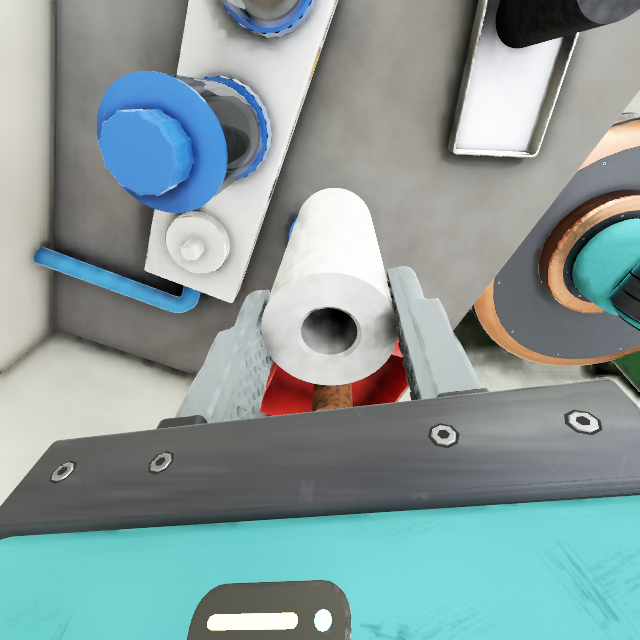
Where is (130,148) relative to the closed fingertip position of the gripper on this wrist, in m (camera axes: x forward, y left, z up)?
(0.030, 0.103, 0.080)

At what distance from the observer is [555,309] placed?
0.846m

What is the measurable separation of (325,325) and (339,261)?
37 mm

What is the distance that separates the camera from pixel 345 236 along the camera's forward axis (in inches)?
5.77

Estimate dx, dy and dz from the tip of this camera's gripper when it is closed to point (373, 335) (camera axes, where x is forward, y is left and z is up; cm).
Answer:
(-2.4, -1.5, -1.5)

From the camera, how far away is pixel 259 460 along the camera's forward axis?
0.198 feet

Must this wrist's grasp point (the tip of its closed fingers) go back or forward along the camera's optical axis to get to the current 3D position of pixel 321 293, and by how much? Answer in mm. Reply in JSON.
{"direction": "back", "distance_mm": 33}

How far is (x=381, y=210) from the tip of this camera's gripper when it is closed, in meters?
0.288

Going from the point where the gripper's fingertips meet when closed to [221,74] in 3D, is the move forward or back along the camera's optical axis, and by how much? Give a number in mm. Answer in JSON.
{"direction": "forward", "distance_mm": 159}

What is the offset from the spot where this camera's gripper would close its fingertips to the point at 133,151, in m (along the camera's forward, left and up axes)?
(0.031, 0.102, 0.079)

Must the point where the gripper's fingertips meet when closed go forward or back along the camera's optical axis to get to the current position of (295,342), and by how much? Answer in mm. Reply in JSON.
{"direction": "back", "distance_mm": 21}

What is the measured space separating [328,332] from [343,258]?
36mm

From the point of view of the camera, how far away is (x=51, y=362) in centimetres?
48.9

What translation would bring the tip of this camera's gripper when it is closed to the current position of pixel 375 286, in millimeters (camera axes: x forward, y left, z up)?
(-34, -14, 2)

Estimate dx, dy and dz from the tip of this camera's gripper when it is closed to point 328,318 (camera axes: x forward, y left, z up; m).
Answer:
(0.005, 0.001, -0.008)

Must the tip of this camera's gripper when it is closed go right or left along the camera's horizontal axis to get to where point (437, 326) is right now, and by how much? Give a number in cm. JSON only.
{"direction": "right", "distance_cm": 3.0}

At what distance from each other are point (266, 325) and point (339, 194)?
11.4 centimetres

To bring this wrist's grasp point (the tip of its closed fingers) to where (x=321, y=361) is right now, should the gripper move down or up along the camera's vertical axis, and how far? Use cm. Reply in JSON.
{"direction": "down", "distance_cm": 2.5}

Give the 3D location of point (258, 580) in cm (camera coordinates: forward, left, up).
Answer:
(4.4, 0.8, -3.3)

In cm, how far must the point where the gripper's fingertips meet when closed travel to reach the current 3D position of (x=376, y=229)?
29.1
